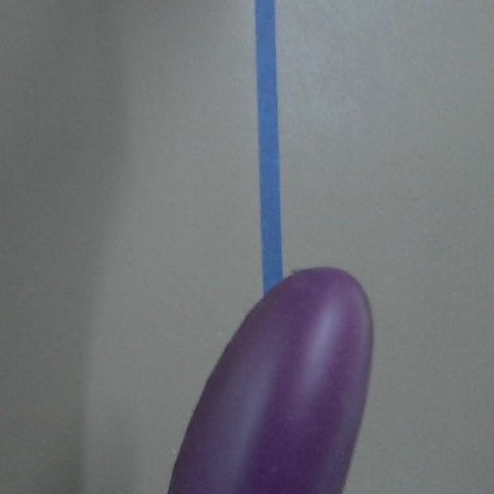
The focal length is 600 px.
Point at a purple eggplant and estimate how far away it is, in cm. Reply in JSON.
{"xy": [261, 467], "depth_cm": 12.4}
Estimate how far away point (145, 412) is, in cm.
27.3
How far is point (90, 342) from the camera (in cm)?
27.2
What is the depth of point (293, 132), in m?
0.288
